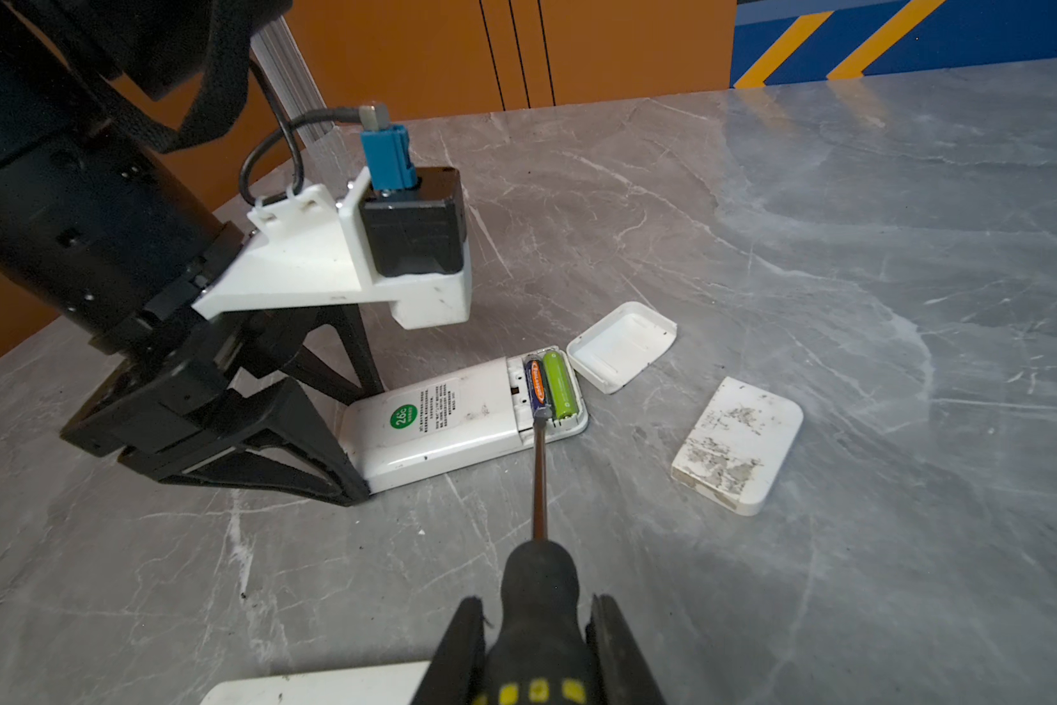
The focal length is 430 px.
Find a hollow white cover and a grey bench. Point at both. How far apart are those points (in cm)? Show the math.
Hollow white cover: at (621, 346), depth ~ 24.4 cm
Grey bench: at (868, 232), depth ~ 26.6 cm
Offset across the image ~ 17.0 cm
Depth offset = 26.6 - 24.4 = 2.2 cm
Straight-line distance = sqrt(offset across the image**2 + depth offset**2) = sqrt(17.0**2 + 2.2**2) = 17.1 cm
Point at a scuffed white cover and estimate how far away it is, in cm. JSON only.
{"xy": [736, 445], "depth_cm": 18.2}
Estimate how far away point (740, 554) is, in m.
0.17
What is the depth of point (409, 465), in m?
0.21
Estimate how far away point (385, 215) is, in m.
0.14
